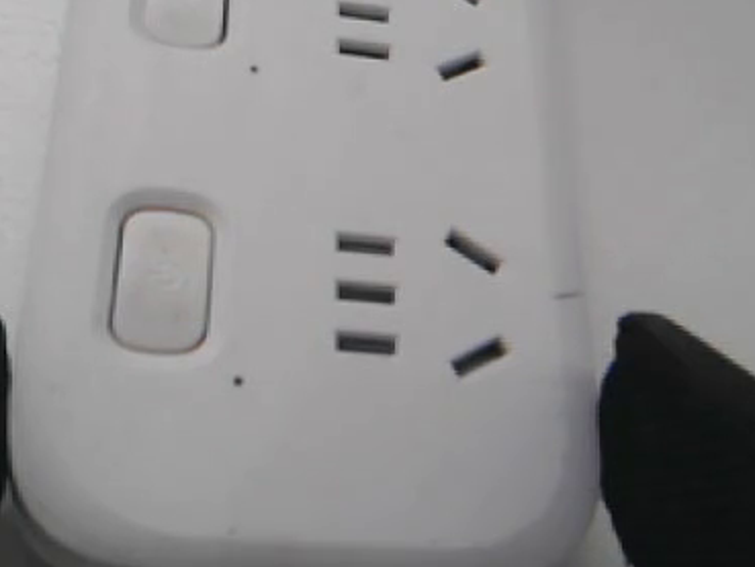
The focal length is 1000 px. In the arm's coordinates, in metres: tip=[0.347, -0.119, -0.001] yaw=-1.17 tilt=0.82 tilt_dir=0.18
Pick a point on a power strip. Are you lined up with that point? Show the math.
Power strip: pixel (309, 473)
Where the gripper would land, going straight down: (316, 429)
Offset right in the image ≈ -0.003 m
Offset up in the image ≈ -0.006 m
Image right, in the arm's axes = (cos(yaw), sin(yaw)) = (cos(-1.17), sin(-1.17)) = (0.390, -0.921)
Image up, in the arm's axes = (-sin(yaw), cos(yaw)) = (0.921, 0.390)
Move = offset right × image right + offset up × image up = -0.003 × (0.390, -0.921) + (-0.006) × (0.921, 0.390) = (-0.007, 0.000) m
New position = tip + move = (0.347, -0.119) + (-0.007, 0.000) = (0.340, -0.119) m
Distance to move = √((-0.007)² + 0.000²) = 0.007 m
Lined up (within 0.02 m)? 0.007 < 0.02, so yes
